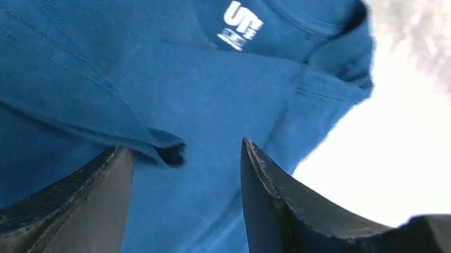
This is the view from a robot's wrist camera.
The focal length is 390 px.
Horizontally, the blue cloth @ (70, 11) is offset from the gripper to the left.
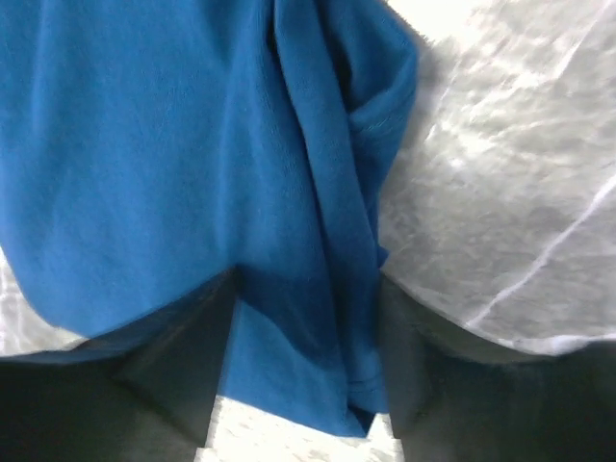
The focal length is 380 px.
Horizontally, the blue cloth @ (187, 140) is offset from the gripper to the left.
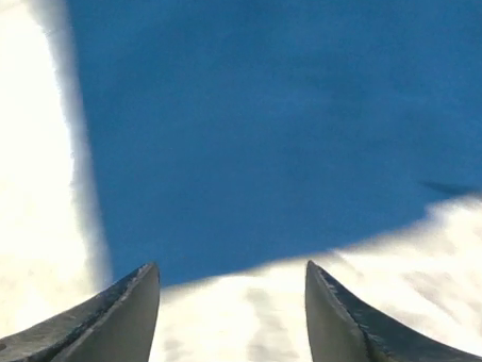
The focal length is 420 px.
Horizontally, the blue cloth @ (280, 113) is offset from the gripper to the right.
